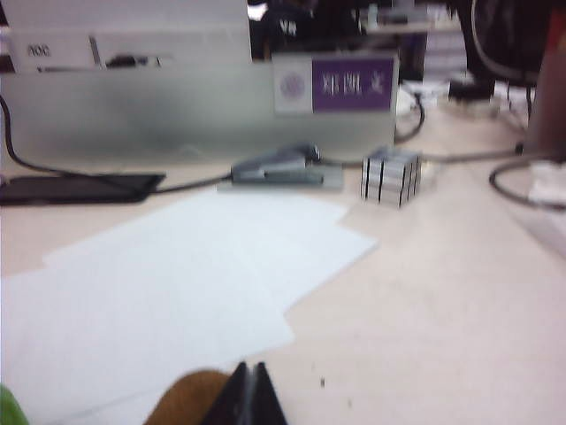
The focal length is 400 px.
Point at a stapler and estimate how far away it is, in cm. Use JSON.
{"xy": [292, 166], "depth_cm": 57.5}
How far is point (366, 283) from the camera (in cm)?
37.2
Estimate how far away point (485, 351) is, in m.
0.294
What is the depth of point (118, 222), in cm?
51.0
